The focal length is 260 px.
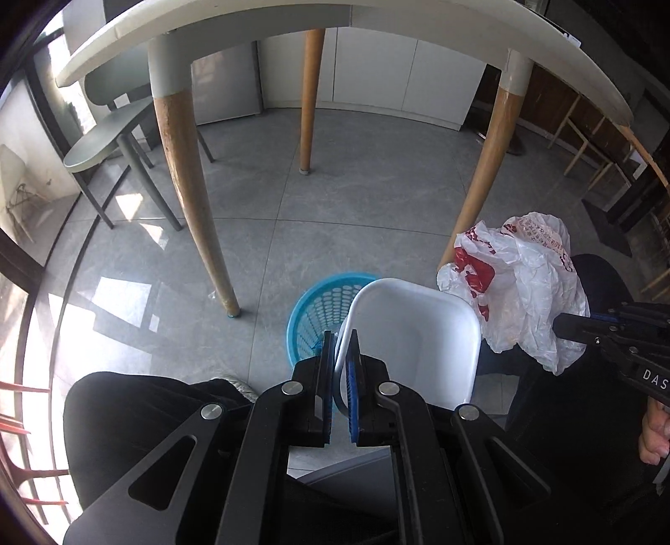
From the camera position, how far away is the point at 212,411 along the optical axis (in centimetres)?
6.4

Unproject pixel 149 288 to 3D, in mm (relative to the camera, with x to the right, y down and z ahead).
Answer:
(-673, 41, 735)

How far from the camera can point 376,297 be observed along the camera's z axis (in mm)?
118

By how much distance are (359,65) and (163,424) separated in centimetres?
148.3

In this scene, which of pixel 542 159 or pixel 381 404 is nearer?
pixel 381 404

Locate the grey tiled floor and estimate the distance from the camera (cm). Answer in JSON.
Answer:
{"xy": [355, 209], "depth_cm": 92.5}

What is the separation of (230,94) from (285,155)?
550 millimetres

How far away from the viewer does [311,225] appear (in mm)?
881

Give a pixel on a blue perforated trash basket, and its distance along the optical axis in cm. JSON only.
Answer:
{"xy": [322, 312], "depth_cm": 59.2}

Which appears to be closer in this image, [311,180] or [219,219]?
[219,219]

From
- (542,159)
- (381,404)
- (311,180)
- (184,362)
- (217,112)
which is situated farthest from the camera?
(542,159)

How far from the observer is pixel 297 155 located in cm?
105.3

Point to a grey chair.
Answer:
(104, 129)

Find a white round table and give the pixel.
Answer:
[377,21]

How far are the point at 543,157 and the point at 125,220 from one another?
8.871ft

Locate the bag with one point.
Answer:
(517,289)

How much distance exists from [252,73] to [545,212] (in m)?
1.726

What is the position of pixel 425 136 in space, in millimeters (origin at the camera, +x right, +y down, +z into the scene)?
(475, -770, 1208)

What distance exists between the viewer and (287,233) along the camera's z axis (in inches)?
33.90

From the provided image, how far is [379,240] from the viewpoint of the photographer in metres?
0.869

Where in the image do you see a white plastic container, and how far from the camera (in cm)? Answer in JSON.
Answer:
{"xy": [413, 335], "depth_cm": 12.0}

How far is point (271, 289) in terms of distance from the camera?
2.517ft

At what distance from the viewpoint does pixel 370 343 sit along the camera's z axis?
0.120 meters
